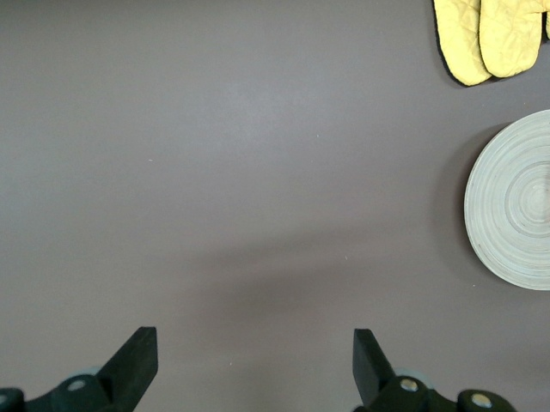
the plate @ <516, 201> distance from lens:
21.8 inches
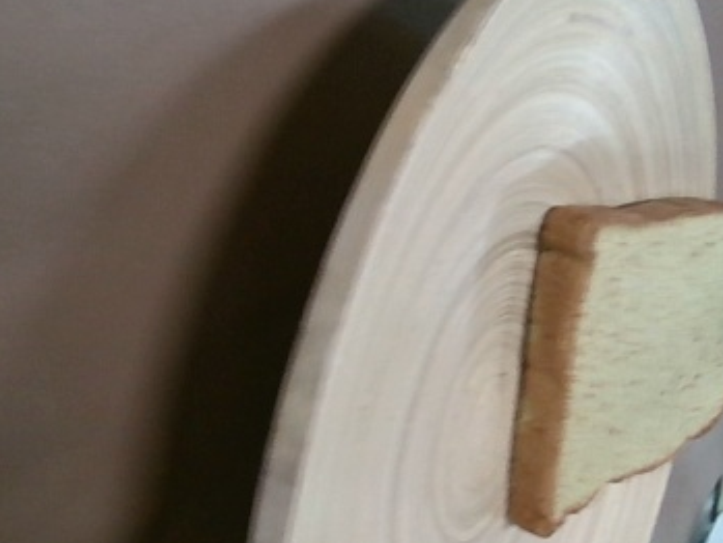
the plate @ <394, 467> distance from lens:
7.8 inches
